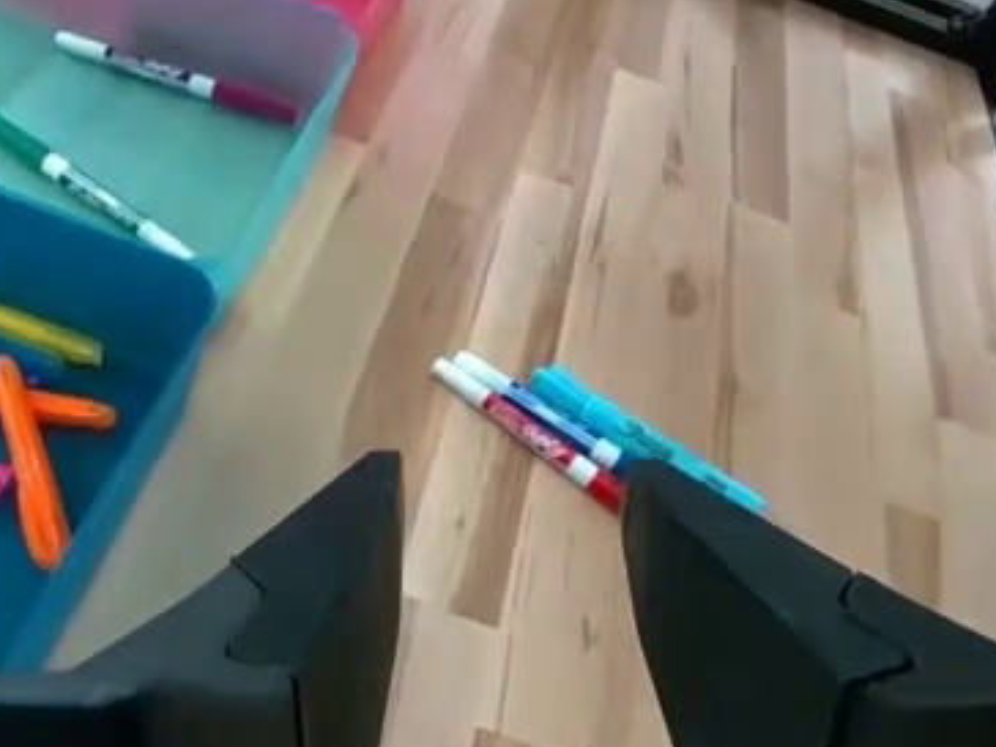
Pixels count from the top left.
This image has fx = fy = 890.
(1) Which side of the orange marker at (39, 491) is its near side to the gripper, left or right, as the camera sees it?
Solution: Right
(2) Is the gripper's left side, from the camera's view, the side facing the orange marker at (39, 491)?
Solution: Yes
